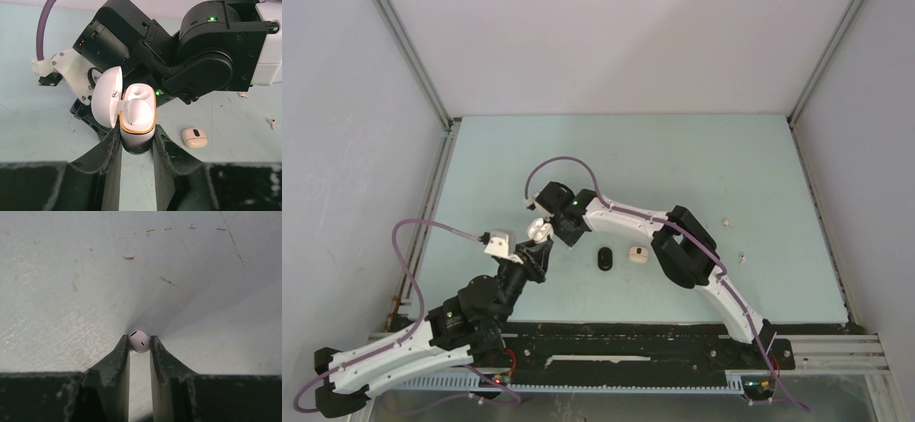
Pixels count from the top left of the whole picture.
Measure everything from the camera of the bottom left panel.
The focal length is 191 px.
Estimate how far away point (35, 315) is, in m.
0.140
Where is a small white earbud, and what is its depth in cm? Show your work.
Pixel: (139, 341)
Edge pixels: (136, 330), (143, 352)
Size in pixels = sqrt((143 - 136)**2 + (352 - 330)**2) = 23 px
Actual size ~ 1.8 cm
Distance from the camera = focal length * actual size / size in pixels = 191 * 1.8 / 23 = 14.9 cm
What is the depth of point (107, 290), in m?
0.134
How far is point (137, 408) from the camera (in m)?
0.185
